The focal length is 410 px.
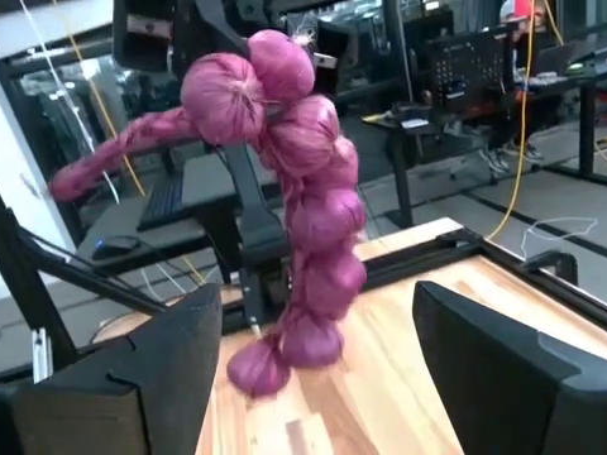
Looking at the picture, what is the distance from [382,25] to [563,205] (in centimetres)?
211.9

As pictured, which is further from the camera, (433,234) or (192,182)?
(192,182)

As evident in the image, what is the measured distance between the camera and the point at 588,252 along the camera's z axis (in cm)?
219.8

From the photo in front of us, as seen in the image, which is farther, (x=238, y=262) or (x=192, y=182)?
(x=192, y=182)

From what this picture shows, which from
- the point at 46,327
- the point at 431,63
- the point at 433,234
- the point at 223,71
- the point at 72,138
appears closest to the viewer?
the point at 223,71

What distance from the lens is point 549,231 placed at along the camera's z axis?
247.4cm

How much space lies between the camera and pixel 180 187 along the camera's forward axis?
4.288 ft

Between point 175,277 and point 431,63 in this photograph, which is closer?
point 431,63

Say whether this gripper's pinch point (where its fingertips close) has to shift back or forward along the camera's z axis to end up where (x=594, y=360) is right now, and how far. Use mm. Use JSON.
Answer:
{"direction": "back", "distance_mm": 44}

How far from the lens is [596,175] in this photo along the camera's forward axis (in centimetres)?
308.6

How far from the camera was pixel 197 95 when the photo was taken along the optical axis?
0.220 metres

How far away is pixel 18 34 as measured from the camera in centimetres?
310.0

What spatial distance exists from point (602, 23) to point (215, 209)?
5063 millimetres

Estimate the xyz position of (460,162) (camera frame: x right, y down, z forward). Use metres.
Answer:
(1.439, -0.598, 3.814)

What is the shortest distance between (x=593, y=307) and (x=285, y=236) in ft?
1.390

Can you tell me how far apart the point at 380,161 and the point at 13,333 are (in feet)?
10.712

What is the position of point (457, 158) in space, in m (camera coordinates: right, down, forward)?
(1.406, -0.633, 3.816)

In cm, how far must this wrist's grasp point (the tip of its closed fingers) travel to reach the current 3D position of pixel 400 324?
53.3

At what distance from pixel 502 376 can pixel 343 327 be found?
1.880 ft

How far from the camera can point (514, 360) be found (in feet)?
0.223

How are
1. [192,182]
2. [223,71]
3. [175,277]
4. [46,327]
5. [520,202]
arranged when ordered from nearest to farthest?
1. [223,71]
2. [46,327]
3. [192,182]
4. [175,277]
5. [520,202]

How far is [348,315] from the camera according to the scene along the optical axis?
25.87 inches

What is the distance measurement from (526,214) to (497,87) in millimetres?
898

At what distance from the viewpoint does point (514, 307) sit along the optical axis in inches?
23.14

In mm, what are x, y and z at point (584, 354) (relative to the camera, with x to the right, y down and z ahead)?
(46, 21, 68)

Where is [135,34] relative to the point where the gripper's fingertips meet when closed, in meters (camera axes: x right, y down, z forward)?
(-0.121, -0.151, 0.164)

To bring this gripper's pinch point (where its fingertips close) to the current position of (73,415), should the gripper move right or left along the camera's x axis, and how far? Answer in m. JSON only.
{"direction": "left", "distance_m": 0.030}
